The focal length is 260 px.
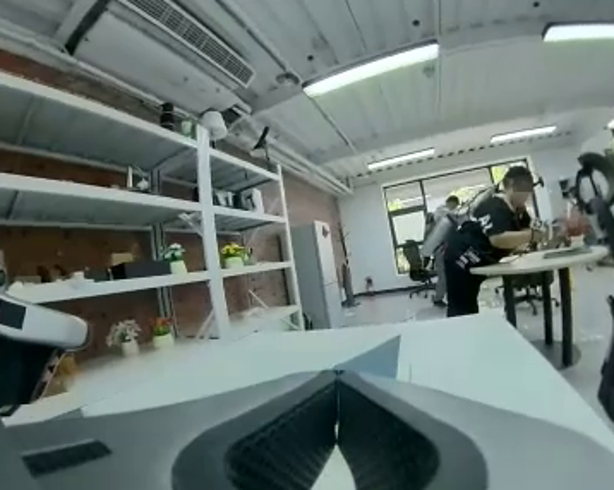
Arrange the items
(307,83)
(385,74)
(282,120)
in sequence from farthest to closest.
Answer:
(282,120) → (385,74) → (307,83)

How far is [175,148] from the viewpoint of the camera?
1.614 metres

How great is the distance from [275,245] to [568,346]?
3.267m

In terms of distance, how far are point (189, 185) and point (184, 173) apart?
22.1 cm

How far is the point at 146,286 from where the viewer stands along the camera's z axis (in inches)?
46.16

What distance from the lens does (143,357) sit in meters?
1.311

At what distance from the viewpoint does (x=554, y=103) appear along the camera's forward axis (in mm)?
2676

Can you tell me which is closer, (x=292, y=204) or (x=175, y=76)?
(x=175, y=76)

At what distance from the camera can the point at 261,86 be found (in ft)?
8.500

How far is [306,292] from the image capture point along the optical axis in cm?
330.0

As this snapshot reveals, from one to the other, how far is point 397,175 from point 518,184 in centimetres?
375.0

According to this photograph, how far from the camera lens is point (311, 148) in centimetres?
430.4

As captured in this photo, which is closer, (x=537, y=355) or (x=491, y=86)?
(x=537, y=355)

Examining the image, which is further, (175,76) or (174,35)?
(175,76)

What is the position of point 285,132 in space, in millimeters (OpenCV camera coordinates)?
(-334, -1642, 3645)

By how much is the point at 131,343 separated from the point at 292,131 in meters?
3.298

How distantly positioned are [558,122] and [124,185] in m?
6.001

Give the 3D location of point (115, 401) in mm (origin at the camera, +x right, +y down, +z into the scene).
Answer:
(-401, 317, 431)

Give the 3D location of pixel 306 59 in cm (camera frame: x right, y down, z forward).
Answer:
(-4.6, -181.5, 223.1)

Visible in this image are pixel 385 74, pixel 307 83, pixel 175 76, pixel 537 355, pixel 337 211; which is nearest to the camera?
pixel 537 355

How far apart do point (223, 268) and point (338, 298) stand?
7.076 feet

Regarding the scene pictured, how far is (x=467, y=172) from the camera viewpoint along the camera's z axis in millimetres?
4449

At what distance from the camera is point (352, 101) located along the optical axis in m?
3.033
